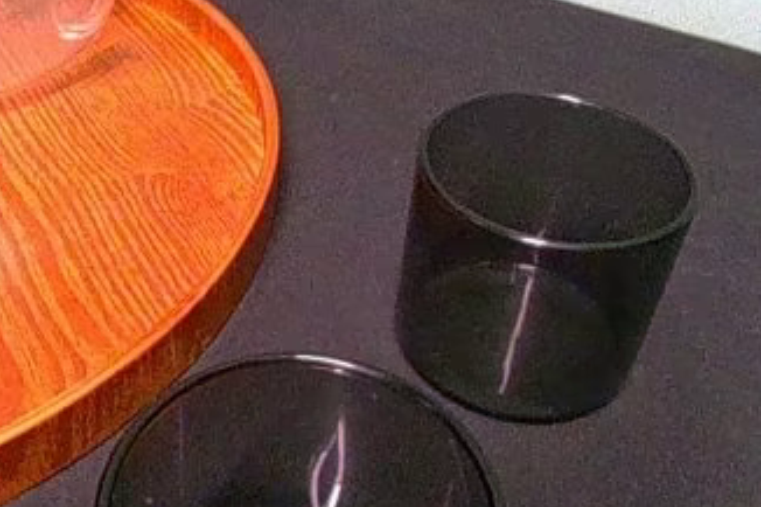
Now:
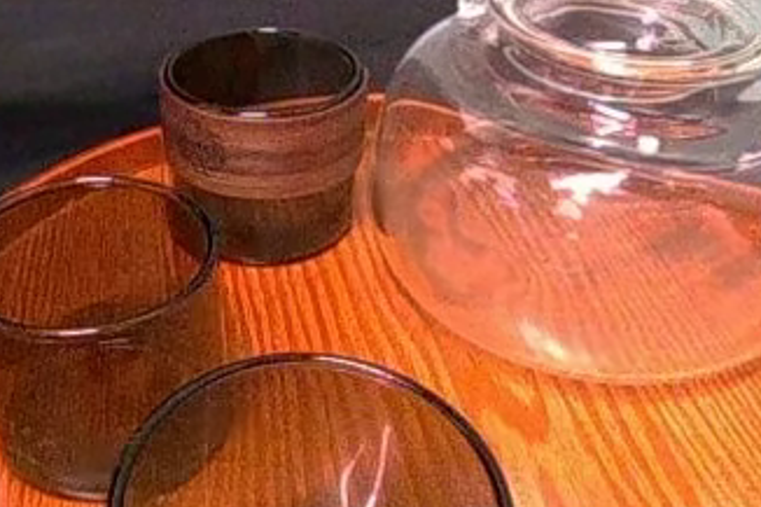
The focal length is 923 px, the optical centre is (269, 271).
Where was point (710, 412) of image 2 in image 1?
[29, 115]
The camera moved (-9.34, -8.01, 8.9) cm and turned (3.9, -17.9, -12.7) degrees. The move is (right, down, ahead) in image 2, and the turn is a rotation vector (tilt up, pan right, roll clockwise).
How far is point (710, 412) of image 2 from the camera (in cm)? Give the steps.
Match in image 1: (29, 115)
Lens distortion: small
Without the rotation = (29, 115) rotated by (-3.9, 17.9, 12.7) degrees = (353, 166)
Disparity in x = 353 - 710 = -357 px
Pixels from centre = 353 - 269 = 84 px
Depth = (focal length × move right - pixels from centre × move ahead) / disparity = (923 × (-9.34) - 84 × 8.9) / (-357) = (-8620.82 - 747.6) / (-357) = -9368.42 / (-357) = 26.2 cm
